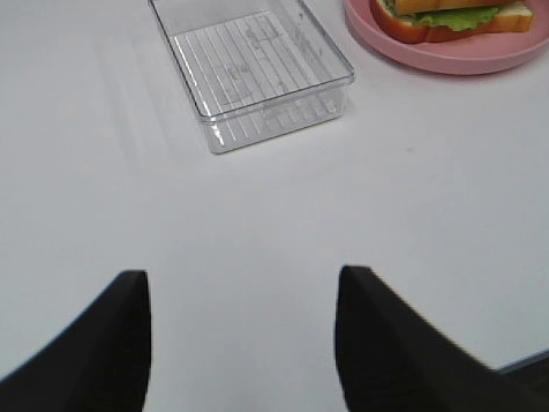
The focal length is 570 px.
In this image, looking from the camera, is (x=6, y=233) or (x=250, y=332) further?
(x=6, y=233)

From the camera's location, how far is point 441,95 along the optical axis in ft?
1.666

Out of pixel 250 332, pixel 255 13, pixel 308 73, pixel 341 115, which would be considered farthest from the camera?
pixel 255 13

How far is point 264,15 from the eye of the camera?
0.584 metres

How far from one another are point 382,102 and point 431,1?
0.337ft

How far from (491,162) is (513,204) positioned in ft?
0.139

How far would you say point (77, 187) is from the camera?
0.455 m

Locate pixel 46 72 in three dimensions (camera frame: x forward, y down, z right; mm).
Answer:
(540, -131, -224)

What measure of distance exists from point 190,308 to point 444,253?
7.14 inches

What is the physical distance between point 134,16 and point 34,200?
9.71 inches

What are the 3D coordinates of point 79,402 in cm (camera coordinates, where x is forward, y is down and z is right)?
(7.3, 2.5, -2.5)

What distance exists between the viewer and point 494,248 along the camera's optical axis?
1.365ft

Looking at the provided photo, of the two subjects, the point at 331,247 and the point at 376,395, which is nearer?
the point at 376,395

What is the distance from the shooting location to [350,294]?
11.1cm

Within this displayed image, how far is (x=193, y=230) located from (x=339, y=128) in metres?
0.156

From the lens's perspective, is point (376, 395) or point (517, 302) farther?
point (517, 302)

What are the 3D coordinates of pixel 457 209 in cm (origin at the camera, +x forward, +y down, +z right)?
(43.7, 0.2, 13.6)

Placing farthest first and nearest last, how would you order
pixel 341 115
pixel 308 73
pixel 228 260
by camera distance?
pixel 308 73 → pixel 341 115 → pixel 228 260

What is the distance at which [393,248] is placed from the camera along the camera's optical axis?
417 mm

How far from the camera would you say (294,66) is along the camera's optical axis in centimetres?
53.6

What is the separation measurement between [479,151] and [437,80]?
88mm

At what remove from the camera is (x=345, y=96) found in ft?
1.563

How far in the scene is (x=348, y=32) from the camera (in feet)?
1.853
